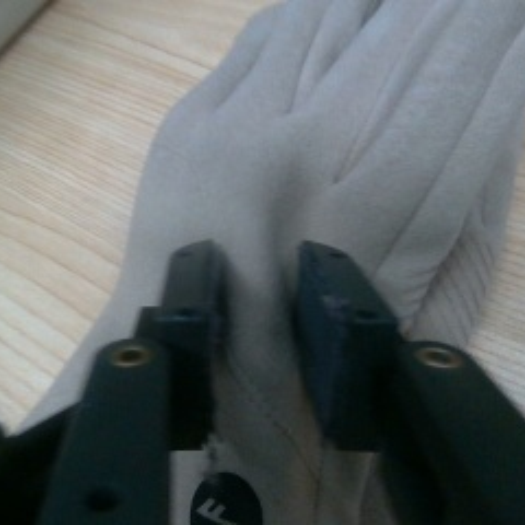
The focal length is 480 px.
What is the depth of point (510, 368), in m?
0.114
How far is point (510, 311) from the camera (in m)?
0.119
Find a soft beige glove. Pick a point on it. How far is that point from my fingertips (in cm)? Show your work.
Where the fingertips would meet: at (246, 289), depth ≈ 11.2 cm
Soft beige glove: at (340, 143), depth ≈ 11.0 cm
Ahead = object depth - fingertip depth = 11.0 - 11.2 = -0.2 cm
Right of the fingertips ≈ 2.1 cm
Down from the fingertips ≈ -3.4 cm
Straight-line distance = sqrt(ahead^2 + right^2 + down^2) = sqrt((-0.2)^2 + 2.1^2 + (-3.4)^2) = 4.0 cm
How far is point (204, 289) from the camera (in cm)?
8.1
